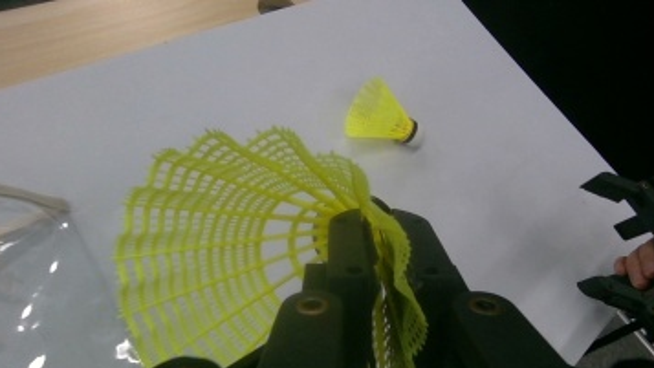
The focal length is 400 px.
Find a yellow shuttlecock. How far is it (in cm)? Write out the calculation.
Pixel: (378, 119)
Endpoints: (382, 137), (390, 88)
Size in pixels = √((390 - 382)² + (137 - 88)²) = 50 px
True size ≈ 4.8 cm
Distance = focal length × true size / size in pixels = 400 × 4.8 / 50 = 38.4 cm
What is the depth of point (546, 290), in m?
0.417
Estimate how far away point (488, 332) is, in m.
0.064
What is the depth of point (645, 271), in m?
0.342
